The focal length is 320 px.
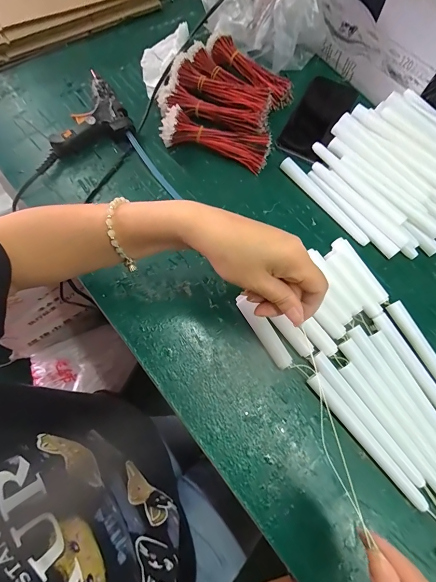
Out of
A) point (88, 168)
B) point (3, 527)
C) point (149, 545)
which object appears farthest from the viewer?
point (88, 168)

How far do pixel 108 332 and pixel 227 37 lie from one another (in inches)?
33.32

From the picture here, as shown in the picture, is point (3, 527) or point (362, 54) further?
point (362, 54)

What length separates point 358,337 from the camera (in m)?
0.339

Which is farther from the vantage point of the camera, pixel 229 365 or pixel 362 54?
pixel 362 54

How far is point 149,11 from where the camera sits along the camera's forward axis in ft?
1.674

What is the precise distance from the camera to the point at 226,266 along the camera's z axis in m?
0.247

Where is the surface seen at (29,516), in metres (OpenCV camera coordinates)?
(-0.123, 0.148, 0.207)

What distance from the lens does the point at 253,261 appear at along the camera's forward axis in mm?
240

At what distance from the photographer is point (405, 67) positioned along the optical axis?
40.8 cm

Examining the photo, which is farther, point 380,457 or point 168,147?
point 168,147

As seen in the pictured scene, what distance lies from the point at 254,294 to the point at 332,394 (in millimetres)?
141

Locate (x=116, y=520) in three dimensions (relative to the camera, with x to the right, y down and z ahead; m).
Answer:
(-0.093, 0.210, 0.288)

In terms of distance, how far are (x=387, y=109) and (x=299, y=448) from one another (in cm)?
41.9

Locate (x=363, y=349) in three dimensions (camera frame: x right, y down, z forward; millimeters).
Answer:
(154, 62, 335)

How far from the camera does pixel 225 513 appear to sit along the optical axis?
0.461 metres

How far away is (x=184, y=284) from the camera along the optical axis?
1.197ft

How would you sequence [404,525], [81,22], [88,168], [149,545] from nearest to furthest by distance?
[404,525] → [149,545] → [88,168] → [81,22]

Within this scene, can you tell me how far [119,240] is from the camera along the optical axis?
260 millimetres

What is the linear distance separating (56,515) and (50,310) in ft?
2.453

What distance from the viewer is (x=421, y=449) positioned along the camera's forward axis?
0.308m

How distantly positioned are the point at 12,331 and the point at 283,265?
0.846 metres

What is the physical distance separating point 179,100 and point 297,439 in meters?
0.438
